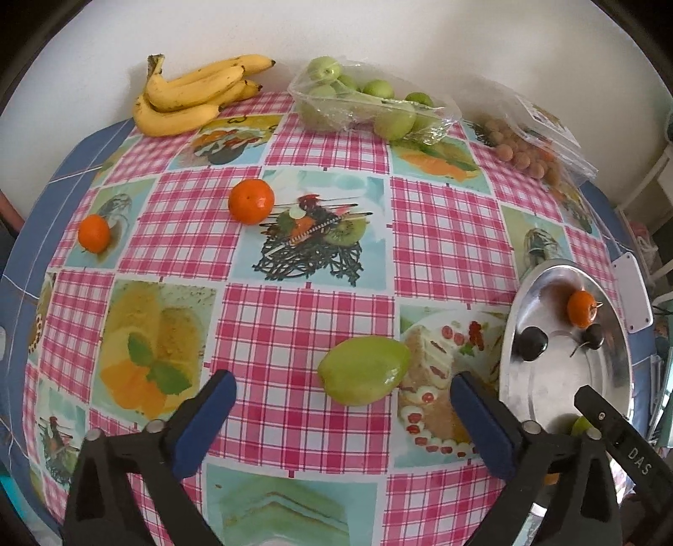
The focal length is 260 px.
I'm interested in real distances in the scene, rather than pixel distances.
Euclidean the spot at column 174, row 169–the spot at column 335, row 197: 7 inches
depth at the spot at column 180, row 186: 8 inches
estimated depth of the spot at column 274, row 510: 5 inches
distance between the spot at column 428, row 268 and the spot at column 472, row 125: 12 inches
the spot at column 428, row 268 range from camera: 8 inches
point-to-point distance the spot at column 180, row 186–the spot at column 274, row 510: 12 inches
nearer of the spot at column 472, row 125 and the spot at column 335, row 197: The spot at column 335, row 197
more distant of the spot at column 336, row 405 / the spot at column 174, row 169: The spot at column 174, row 169
